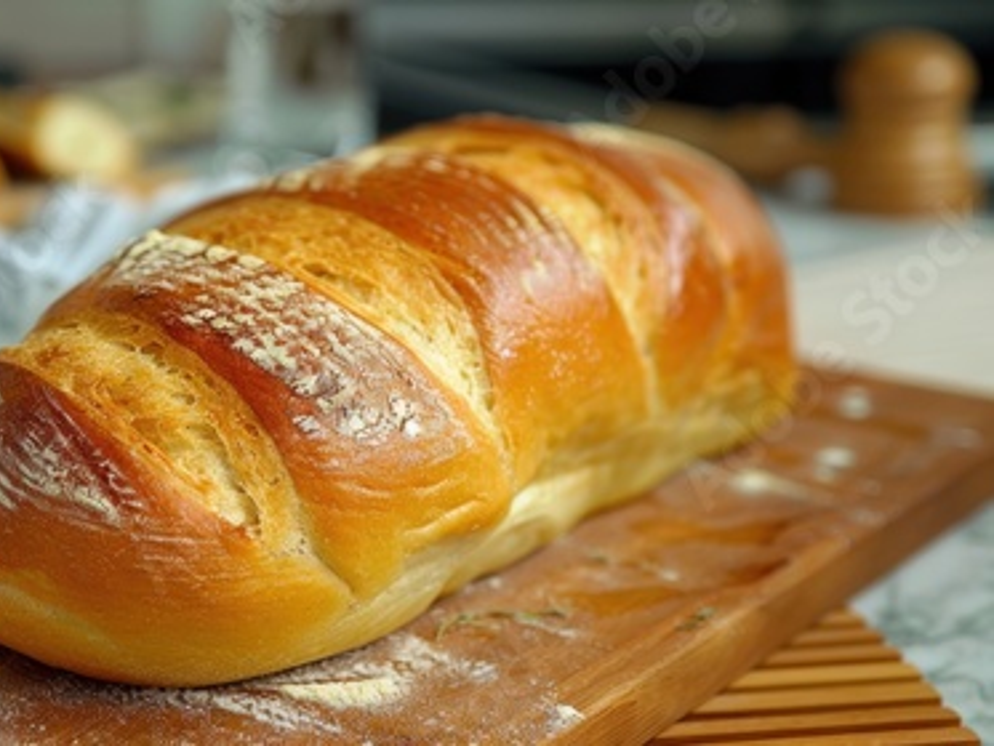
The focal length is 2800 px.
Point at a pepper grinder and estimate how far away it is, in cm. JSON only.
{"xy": [907, 126], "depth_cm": 134.4}
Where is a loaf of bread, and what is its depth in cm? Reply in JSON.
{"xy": [350, 398], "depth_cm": 71.9}
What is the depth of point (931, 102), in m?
1.320
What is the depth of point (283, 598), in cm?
70.5
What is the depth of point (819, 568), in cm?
81.0
